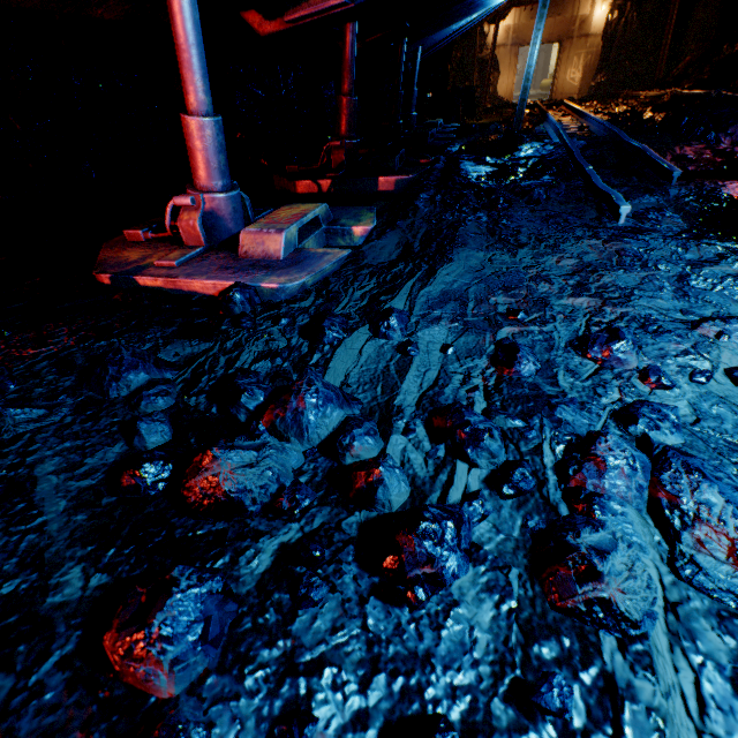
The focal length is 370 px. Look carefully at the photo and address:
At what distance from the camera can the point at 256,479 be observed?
42.9 inches

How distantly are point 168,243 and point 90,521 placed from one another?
8.15ft

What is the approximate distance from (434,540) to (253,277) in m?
1.87

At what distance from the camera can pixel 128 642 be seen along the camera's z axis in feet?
2.29

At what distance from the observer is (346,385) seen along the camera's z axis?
1611mm

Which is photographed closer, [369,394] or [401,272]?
[369,394]

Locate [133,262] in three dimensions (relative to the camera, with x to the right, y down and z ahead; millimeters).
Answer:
(-1689, -764, 2643)

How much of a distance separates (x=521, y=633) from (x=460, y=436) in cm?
54

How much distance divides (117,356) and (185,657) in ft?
4.18

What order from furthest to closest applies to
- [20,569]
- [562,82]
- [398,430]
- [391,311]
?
[562,82]
[391,311]
[398,430]
[20,569]

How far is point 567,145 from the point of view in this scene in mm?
5699

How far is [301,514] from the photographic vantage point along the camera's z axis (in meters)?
1.10

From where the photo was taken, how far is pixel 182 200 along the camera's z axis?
262 cm

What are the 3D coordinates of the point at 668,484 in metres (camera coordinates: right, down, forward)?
(0.85, 0.33, 1.05)

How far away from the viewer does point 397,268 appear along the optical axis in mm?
2527

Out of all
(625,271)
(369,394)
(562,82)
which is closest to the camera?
(369,394)

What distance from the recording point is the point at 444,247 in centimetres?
278

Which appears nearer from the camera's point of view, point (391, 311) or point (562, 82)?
point (391, 311)

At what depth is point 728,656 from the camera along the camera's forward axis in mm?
787

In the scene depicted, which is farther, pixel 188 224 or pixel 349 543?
pixel 188 224

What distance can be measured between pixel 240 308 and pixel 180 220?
1159 millimetres

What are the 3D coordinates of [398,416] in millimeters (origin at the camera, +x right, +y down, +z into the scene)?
(114, 185, 1428)

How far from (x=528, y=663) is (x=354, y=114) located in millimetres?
5624
